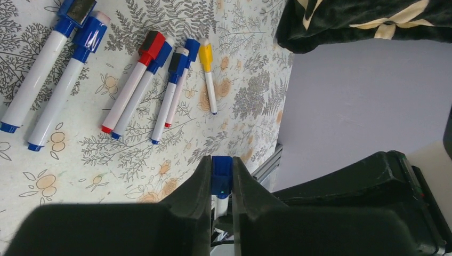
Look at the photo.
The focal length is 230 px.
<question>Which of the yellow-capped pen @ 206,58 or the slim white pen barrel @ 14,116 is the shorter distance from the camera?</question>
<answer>slim white pen barrel</answer>
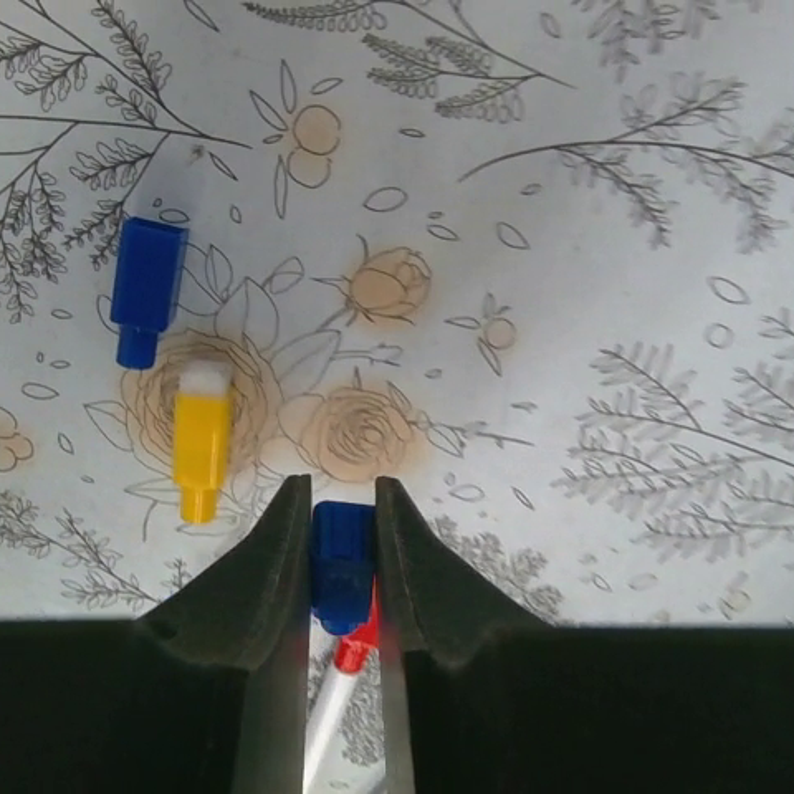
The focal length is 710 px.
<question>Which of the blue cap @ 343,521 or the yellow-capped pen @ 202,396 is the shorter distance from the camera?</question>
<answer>blue cap</answer>
